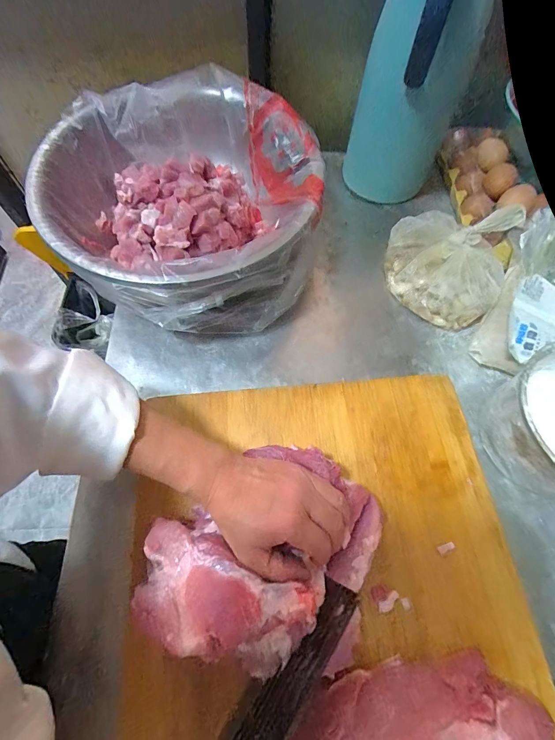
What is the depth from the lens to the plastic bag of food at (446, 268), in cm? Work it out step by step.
Edges: (391, 293), (524, 210)
Physical size across the line of sight ≈ 21.4 cm
Apparent size = sqrt((524 - 391)^2 + (293 - 210)^2) = 157 px
Focal length ≈ 340 px
Depth = focal length * physical size / apparent size = 340 * 21.4 / 157 = 46.3 cm
